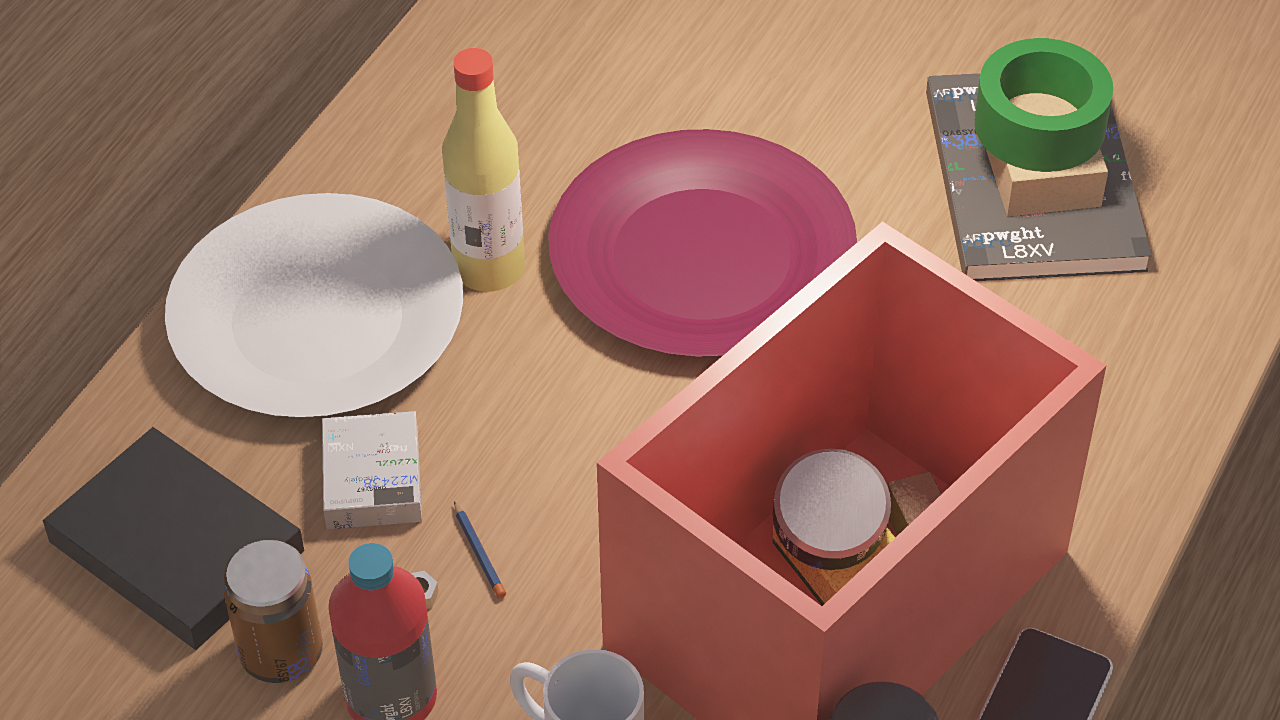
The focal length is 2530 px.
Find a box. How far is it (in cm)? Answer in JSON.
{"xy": [165, 533], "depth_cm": 189.2}
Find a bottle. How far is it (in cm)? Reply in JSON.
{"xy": [382, 639], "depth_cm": 172.4}
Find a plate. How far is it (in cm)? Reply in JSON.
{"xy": [695, 237], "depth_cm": 211.6}
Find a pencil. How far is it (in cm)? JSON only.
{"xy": [480, 552], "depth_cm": 190.6}
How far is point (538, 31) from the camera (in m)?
2.29
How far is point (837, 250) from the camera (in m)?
2.09
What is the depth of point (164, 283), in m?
2.93
